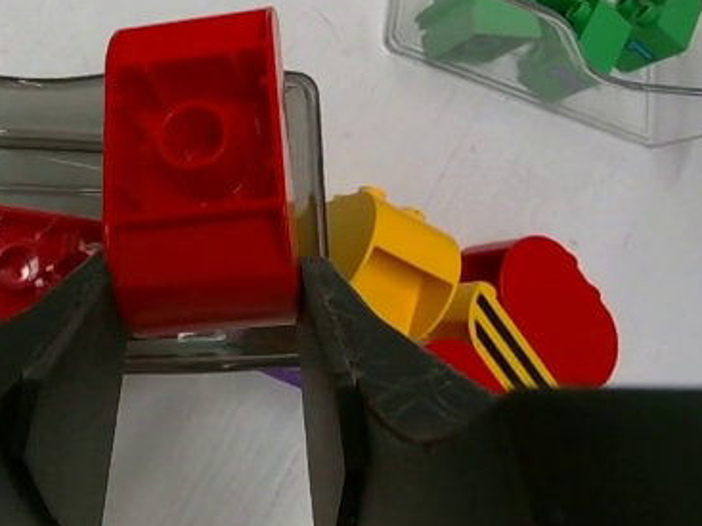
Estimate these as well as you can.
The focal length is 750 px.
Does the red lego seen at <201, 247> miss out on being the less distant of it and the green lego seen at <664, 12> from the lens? no
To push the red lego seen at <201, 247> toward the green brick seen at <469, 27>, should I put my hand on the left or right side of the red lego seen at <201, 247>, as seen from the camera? left
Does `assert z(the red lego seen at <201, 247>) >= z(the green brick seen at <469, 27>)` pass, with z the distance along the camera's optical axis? no
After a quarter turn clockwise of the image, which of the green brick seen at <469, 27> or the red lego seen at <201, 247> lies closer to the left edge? the red lego
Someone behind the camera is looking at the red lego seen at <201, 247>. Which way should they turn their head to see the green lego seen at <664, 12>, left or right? right
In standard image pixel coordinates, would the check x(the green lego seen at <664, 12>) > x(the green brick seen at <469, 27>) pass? yes
